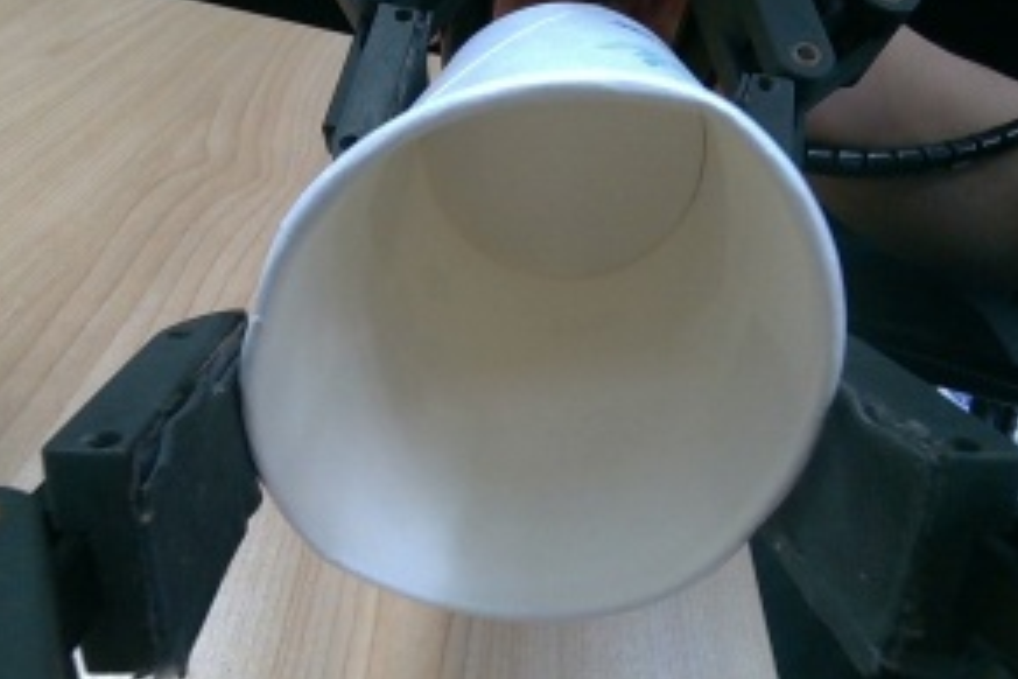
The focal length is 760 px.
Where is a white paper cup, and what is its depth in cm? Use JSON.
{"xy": [547, 337], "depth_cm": 12.6}
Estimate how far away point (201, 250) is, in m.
0.288
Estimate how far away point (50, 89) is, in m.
0.358
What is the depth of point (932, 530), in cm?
6.9
